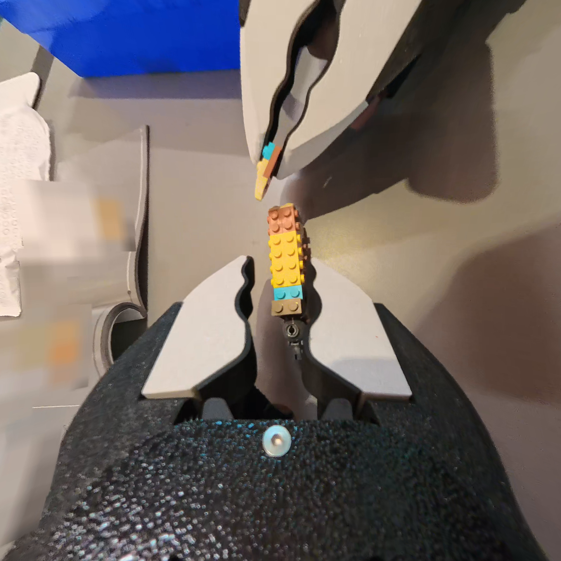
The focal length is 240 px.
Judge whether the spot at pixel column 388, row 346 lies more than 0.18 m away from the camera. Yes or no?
no
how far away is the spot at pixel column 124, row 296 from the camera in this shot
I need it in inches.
7.6 in
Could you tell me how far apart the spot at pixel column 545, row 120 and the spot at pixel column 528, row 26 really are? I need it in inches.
2.7 in
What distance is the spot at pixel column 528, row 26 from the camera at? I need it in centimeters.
14.9 cm
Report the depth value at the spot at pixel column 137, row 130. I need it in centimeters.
24.1 cm
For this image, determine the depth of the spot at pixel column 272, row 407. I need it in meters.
0.151 m
